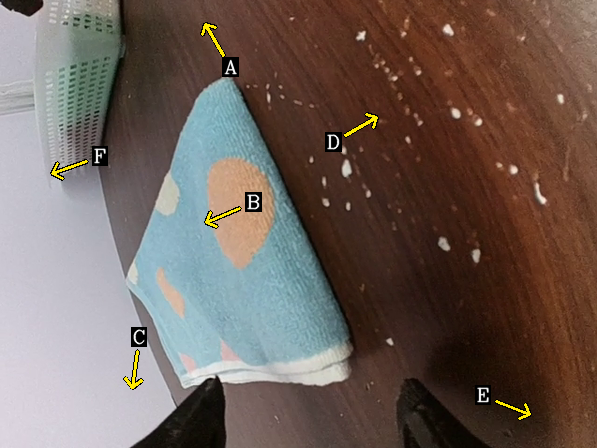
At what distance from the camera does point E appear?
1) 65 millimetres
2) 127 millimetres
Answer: 1
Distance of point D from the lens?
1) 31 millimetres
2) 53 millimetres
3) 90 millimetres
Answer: 3
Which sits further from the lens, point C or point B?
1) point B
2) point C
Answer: 2
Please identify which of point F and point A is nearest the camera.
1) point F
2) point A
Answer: 2
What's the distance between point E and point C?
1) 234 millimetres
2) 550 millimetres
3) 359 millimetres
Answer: 2
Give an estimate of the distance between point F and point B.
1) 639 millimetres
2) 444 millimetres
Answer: 2
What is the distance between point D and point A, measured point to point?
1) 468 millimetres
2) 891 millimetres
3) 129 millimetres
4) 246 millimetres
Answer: 3
